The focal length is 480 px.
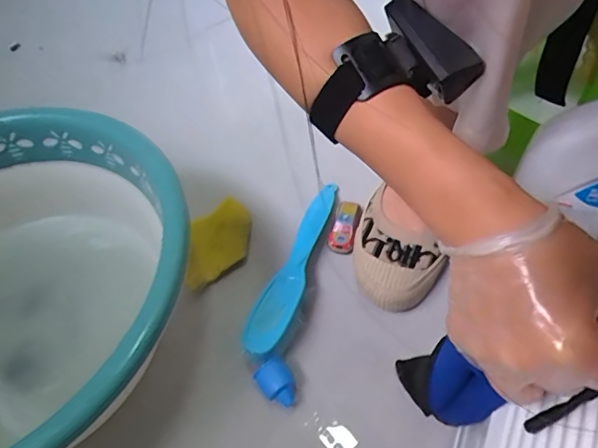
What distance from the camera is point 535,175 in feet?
1.273

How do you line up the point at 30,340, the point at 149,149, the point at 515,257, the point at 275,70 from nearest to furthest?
1. the point at 515,257
2. the point at 275,70
3. the point at 149,149
4. the point at 30,340

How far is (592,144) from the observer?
0.352m

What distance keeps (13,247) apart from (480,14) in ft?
1.755

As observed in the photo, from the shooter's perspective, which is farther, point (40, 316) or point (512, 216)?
point (40, 316)

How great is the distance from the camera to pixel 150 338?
341 mm

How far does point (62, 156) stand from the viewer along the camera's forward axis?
1.669ft

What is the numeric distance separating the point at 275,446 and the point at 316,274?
16.6cm

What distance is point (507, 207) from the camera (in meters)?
0.241

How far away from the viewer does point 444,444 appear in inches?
15.56

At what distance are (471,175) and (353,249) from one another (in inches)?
10.26

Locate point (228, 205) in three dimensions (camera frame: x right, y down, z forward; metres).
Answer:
(-0.083, -0.022, 0.563)

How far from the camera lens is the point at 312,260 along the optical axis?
0.503m

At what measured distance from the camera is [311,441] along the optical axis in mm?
421

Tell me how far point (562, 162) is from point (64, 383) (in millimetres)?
518

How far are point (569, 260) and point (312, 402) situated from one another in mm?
279

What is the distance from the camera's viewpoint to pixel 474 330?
0.829 ft

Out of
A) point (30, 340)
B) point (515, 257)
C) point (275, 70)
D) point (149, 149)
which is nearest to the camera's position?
point (515, 257)

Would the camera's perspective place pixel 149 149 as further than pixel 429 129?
Yes

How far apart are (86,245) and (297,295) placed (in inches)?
11.86

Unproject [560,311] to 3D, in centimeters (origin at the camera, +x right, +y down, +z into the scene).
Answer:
(12.3, 4.1, 22.3)

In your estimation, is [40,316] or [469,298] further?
[40,316]

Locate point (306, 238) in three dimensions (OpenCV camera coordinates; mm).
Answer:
(8, 16, 518)
